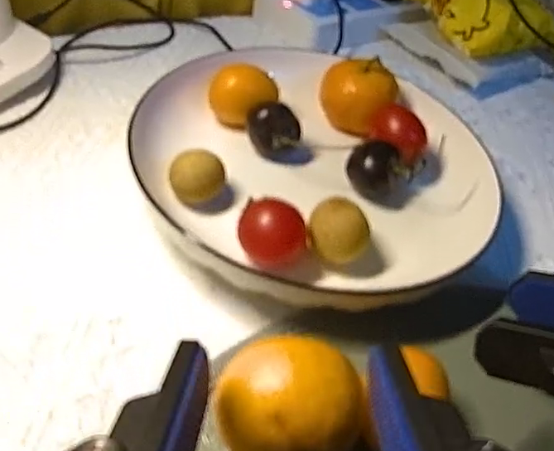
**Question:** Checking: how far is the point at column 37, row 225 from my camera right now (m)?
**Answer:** About 0.204 metres.

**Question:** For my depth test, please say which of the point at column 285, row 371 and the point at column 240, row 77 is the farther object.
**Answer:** The point at column 240, row 77.

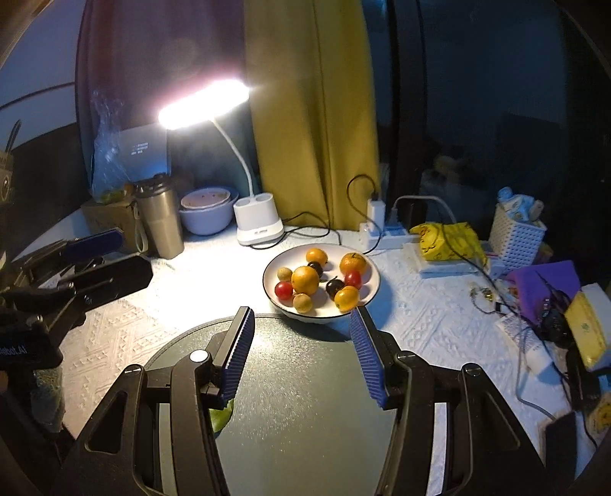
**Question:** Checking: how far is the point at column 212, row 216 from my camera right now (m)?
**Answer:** About 0.476 metres.

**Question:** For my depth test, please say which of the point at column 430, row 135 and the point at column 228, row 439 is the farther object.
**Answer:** The point at column 430, row 135.

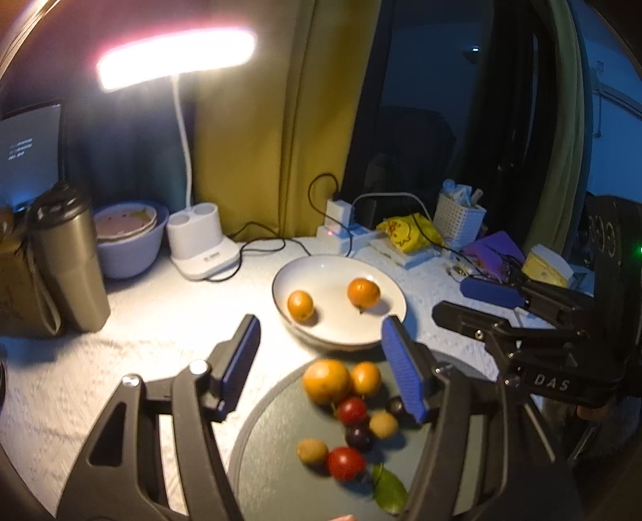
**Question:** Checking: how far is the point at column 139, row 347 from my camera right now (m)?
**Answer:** About 0.205 metres.

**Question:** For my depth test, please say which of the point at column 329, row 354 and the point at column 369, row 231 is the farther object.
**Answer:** The point at column 369, row 231.

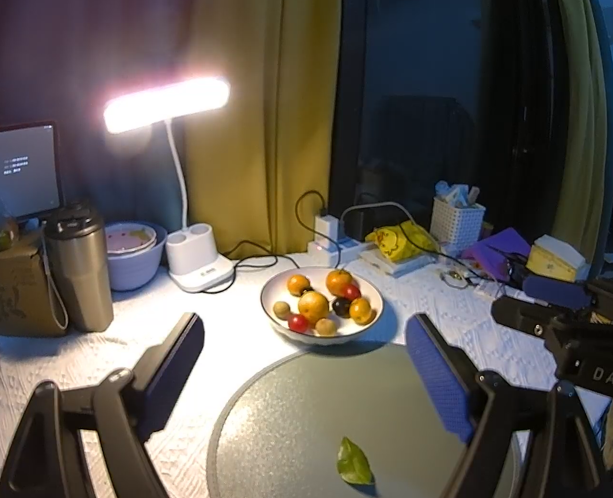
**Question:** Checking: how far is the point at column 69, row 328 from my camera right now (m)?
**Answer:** About 0.297 metres.

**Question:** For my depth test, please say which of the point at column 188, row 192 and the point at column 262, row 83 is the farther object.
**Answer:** The point at column 188, row 192.

